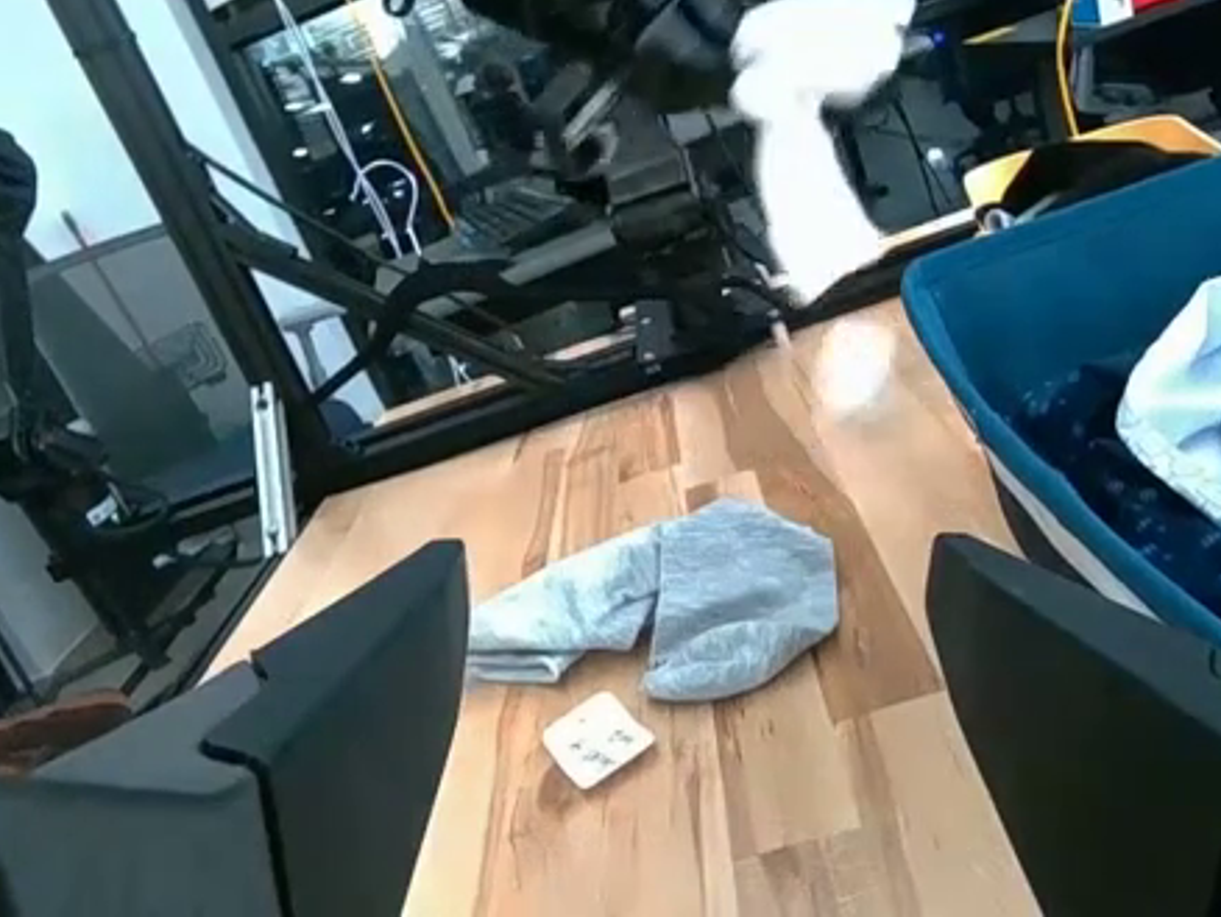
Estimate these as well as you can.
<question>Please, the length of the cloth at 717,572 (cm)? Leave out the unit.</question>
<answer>16.7</answer>
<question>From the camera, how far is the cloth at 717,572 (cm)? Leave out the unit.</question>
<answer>42.1</answer>
